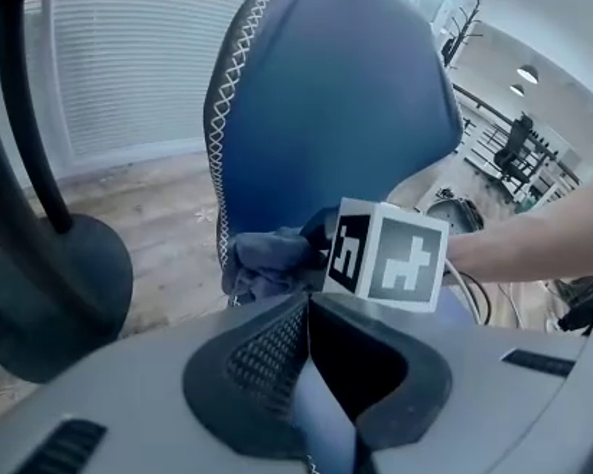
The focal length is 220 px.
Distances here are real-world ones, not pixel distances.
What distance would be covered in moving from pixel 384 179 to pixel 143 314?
0.70 meters

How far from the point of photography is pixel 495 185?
2.53 m

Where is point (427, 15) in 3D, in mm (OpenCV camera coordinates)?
(1191, -1899, 1118)

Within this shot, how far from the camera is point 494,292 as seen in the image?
1.05 meters

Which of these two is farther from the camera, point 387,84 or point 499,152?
point 499,152

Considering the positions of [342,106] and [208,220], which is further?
[208,220]

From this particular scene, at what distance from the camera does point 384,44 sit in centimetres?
19.2

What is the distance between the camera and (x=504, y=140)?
2388 millimetres

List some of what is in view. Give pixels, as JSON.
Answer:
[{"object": "cloth", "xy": [266, 262]}]

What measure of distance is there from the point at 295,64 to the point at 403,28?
0.650 feet

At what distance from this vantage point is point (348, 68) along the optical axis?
7.45 inches

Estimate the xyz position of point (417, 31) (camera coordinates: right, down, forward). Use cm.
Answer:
(18.3, -29.5, 20.6)

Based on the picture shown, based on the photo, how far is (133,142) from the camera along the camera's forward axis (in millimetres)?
788

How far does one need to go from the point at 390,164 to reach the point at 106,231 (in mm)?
866

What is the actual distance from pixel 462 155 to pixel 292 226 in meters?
1.25

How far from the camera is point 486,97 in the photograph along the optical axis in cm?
256.9

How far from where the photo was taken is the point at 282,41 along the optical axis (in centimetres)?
13.3
